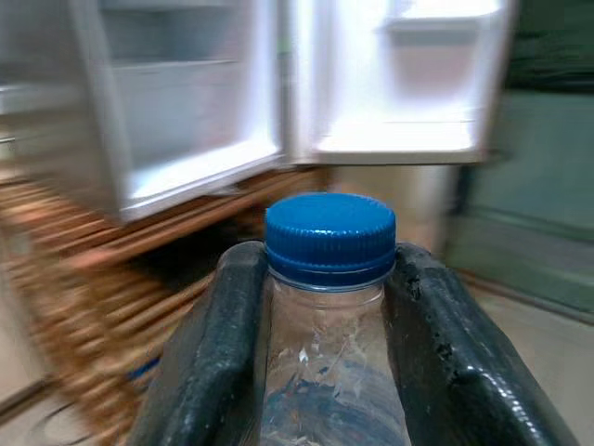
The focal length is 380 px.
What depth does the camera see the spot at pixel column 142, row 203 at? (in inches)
Roughly 22.7 inches
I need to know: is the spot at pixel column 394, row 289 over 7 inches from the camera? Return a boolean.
False
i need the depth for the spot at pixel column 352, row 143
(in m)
Roughly 0.702 metres
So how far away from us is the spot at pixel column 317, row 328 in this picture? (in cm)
Roughly 8.1 centimetres
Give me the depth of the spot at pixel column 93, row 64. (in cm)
Roughly 44.7 centimetres
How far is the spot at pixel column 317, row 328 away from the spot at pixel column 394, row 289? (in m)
Roughly 0.019 metres
